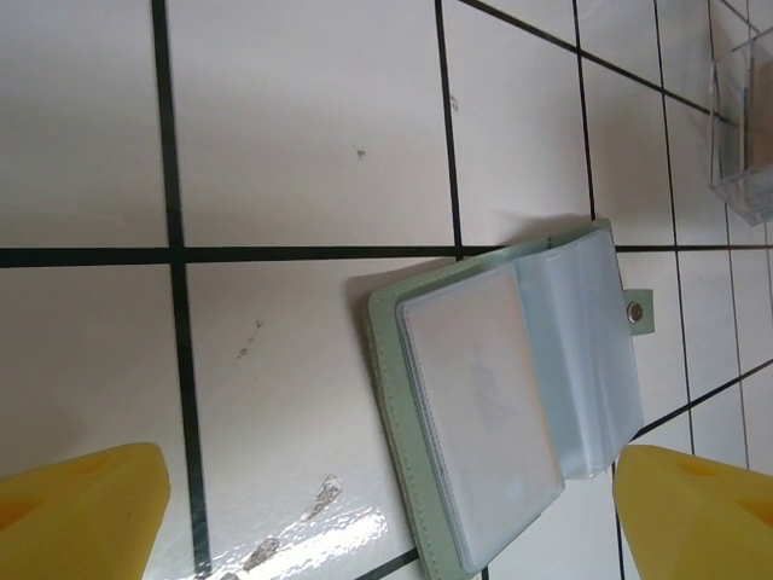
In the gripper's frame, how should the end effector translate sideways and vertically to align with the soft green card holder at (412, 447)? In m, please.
right 0.007 m, down 0.039 m

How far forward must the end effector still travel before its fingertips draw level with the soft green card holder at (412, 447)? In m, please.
approx. 0.046 m

